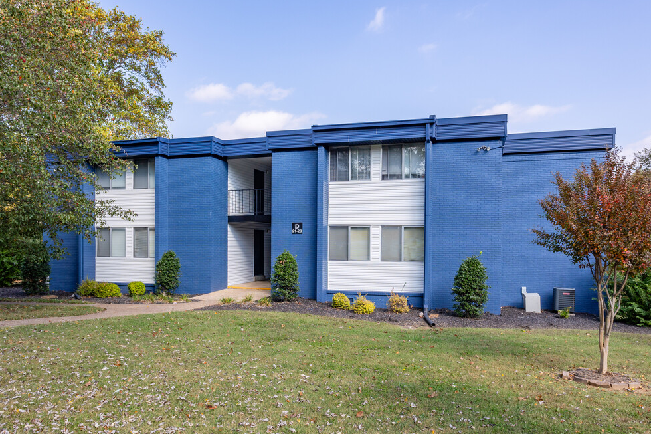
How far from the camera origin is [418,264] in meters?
12.5

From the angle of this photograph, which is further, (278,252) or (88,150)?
(278,252)

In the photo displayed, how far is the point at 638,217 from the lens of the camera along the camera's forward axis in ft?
18.4

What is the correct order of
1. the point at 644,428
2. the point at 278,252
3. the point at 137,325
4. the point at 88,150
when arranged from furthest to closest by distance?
the point at 278,252
the point at 88,150
the point at 137,325
the point at 644,428

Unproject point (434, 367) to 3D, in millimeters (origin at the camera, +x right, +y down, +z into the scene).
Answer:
(1762, 2444, 6451)

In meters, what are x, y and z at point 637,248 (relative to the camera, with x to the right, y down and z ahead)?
(4.48, 0.46, 5.68)

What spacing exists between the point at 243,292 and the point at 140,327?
5.83 metres

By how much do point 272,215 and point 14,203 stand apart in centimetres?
699

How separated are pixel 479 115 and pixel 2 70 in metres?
11.7

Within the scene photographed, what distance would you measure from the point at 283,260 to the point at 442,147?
6119 mm

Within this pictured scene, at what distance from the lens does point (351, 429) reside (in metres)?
4.26

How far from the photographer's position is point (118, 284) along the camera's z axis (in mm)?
15440

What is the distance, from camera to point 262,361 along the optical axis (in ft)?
22.0

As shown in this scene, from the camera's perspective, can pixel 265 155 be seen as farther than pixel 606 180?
Yes

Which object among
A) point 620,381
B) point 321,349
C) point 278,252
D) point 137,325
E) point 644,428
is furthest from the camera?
point 278,252

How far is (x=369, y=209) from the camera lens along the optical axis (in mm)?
13035

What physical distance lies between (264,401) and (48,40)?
9.39 m

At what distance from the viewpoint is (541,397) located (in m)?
5.13

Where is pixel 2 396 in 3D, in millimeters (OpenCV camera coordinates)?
(-4007, 2227, 5044)

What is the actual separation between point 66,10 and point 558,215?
12846mm

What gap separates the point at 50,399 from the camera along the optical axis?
4992 millimetres

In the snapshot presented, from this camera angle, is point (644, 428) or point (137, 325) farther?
point (137, 325)

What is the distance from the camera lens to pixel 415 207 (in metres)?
12.6
